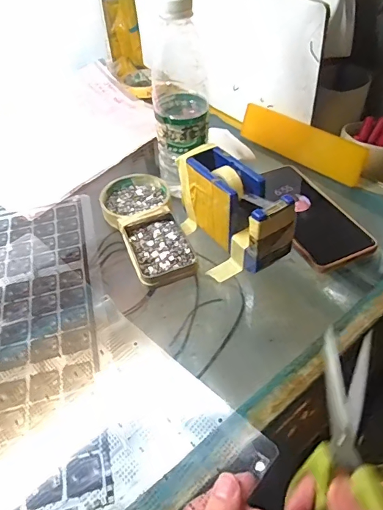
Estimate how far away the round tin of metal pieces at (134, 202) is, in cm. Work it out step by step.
Edges: (102, 213), (164, 181)
Actual size ~ 8.4 cm
Size in the image = sqrt((164 - 102)**2 + (213 - 181)**2) = 70 px
Focal length ~ 410 px
Depth = focal length * actual size / size in the image = 410 * 8.4 / 70 = 49.2 cm
